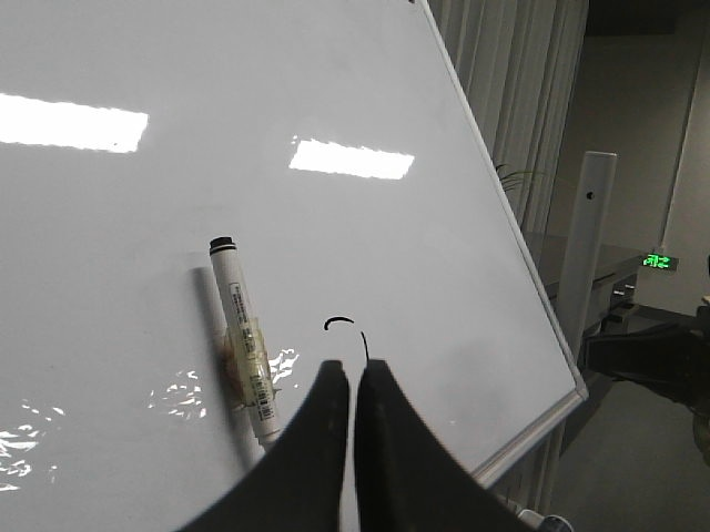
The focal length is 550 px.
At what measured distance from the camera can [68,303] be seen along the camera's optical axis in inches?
10.29

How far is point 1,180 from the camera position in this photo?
258 mm

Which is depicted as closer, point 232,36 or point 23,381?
point 23,381

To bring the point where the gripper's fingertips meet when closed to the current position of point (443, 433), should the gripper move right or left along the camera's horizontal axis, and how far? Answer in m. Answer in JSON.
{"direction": "right", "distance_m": 0.071}

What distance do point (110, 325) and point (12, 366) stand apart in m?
0.046

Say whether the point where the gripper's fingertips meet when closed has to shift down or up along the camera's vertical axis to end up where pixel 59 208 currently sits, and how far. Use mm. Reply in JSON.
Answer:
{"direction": "up", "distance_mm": 50}

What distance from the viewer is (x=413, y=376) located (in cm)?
43.5

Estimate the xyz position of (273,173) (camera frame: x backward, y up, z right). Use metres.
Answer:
(-0.397, 0.051, -0.060)

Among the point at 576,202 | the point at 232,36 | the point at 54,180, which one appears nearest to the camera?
the point at 54,180

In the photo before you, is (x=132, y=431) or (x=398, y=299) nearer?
(x=132, y=431)

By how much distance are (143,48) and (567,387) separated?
0.600 metres

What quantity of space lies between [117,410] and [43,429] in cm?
3.2

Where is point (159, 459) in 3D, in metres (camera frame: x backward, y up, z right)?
(-0.265, -0.104, -0.094)

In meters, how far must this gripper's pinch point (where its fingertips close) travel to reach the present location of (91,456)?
0.183

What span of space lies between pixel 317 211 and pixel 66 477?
24.1 centimetres

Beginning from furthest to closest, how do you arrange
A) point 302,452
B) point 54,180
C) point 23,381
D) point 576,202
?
point 576,202, point 54,180, point 23,381, point 302,452

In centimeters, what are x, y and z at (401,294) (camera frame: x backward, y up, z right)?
(-46.6, -4.3, 3.9)

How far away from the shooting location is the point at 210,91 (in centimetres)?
37.5

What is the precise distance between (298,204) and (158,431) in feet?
0.622

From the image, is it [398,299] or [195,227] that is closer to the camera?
[195,227]

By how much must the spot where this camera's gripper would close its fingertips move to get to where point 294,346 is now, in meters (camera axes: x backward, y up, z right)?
(-0.237, -0.033, -0.039)

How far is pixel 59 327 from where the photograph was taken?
0.835ft

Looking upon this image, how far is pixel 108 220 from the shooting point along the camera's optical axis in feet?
0.951

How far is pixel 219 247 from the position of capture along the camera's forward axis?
0.302m

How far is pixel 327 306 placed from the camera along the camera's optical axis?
1.279 ft

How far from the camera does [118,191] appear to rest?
300mm

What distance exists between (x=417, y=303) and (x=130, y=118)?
27.6 cm
